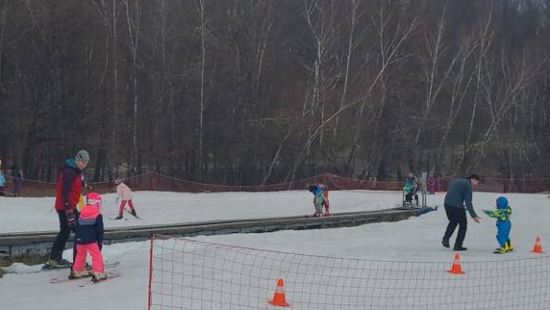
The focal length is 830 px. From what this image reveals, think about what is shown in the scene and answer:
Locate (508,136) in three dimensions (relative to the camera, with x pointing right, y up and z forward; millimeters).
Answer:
(19246, 1509, 69572)

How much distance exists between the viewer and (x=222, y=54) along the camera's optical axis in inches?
2219

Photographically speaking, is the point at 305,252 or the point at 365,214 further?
the point at 365,214

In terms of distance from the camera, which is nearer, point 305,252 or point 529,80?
point 305,252

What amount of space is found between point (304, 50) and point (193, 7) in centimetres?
1228

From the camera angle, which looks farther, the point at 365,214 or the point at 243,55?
the point at 243,55

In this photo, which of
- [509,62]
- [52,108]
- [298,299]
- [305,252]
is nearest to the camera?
[298,299]

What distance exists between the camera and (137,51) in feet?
182

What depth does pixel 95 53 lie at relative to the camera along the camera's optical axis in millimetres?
53149

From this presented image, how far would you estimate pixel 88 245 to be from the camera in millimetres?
13124

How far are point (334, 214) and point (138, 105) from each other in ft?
103

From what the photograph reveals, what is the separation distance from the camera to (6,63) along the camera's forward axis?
50510 millimetres

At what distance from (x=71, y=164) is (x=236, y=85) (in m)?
42.0

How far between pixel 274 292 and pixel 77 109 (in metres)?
39.0

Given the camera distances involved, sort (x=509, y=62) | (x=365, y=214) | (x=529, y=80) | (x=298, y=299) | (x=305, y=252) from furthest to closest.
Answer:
(x=509, y=62) → (x=529, y=80) → (x=365, y=214) → (x=305, y=252) → (x=298, y=299)

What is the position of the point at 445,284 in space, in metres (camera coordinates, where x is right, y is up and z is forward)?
(2.99, -2.27, 14.55)

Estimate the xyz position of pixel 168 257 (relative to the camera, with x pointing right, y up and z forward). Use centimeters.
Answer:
(-212, -205, 1636)

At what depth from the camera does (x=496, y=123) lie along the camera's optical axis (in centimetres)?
6052

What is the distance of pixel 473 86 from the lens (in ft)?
226

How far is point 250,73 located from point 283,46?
33.5 ft

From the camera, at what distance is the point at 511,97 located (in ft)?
208

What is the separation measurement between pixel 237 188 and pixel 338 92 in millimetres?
10988

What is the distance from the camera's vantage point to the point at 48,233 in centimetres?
1670
